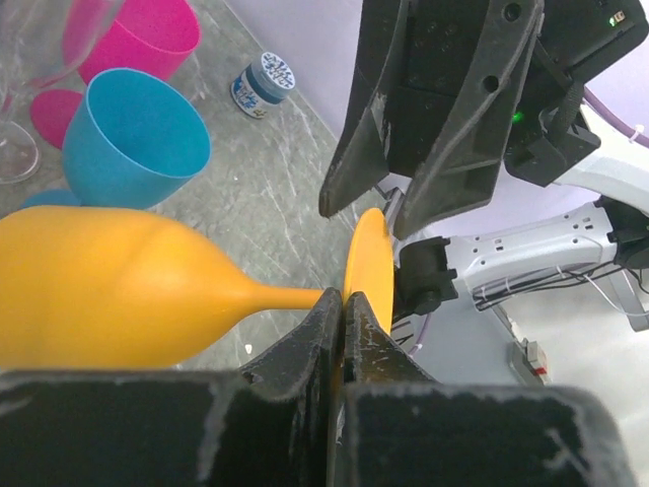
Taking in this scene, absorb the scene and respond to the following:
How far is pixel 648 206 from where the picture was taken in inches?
16.03

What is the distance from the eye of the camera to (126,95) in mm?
323

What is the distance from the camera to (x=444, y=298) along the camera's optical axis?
0.553m

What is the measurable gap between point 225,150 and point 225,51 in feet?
0.603

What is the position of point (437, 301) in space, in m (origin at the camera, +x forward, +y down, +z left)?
(0.549, 0.075, -0.145)

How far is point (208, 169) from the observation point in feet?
1.782

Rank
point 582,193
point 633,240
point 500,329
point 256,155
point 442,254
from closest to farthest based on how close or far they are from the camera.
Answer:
1. point 633,240
2. point 442,254
3. point 256,155
4. point 582,193
5. point 500,329

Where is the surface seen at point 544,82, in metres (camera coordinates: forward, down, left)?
(0.288, -0.111, -0.151)

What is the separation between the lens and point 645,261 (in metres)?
0.463

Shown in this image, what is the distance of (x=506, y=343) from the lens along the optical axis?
93.1 cm

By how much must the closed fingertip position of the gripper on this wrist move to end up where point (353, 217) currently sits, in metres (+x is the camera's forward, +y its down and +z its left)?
(0.565, -0.060, -0.041)

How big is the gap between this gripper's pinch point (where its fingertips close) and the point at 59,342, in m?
0.114

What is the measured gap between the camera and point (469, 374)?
2.527 ft

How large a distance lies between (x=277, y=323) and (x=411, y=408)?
497 mm

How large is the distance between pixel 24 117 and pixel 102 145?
20.6 cm

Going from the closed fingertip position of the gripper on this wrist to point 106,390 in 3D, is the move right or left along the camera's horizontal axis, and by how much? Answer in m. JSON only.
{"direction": "left", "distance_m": 0.025}

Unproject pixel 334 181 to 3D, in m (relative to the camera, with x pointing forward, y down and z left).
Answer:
(0.196, -0.028, -0.005)

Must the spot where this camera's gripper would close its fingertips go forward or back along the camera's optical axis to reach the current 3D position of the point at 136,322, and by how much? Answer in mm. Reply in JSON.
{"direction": "forward", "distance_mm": 25}

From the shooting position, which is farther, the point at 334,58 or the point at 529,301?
the point at 529,301

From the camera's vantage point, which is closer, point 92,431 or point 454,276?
point 92,431

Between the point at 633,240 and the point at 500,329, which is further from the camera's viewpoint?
the point at 500,329

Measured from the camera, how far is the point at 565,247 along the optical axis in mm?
487

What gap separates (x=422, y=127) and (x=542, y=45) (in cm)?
10.1

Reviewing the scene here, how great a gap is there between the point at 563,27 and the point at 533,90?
0.052 metres

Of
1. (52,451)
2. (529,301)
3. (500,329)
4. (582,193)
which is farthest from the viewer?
(529,301)

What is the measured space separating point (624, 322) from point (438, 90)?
1.025 m

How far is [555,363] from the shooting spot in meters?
1.079
